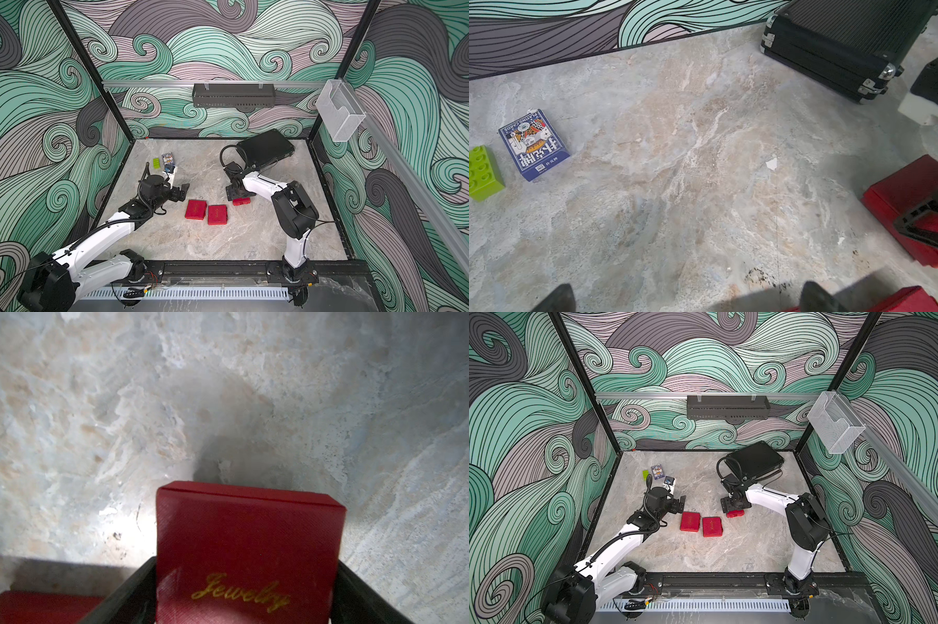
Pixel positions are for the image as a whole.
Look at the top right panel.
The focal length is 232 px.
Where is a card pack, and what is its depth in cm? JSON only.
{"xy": [534, 145], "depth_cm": 30.9}
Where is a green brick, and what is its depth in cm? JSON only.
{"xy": [479, 173], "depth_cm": 28.8}
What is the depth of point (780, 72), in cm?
41.5
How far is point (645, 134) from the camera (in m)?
0.342
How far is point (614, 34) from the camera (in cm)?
46.0
